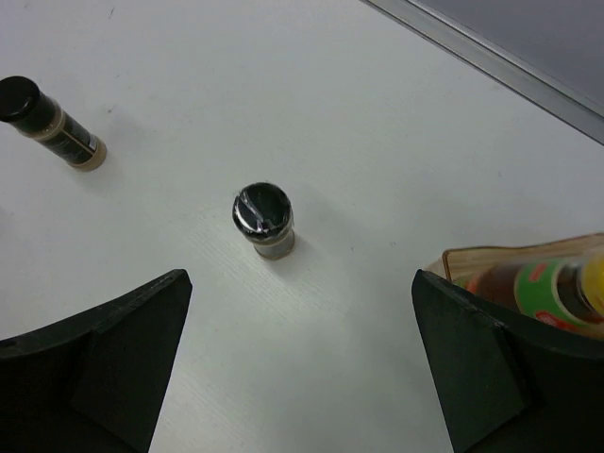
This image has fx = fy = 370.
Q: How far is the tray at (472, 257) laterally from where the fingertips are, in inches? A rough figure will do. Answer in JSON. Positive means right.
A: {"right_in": 5}
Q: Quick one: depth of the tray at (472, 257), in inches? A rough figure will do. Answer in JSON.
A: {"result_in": 11}
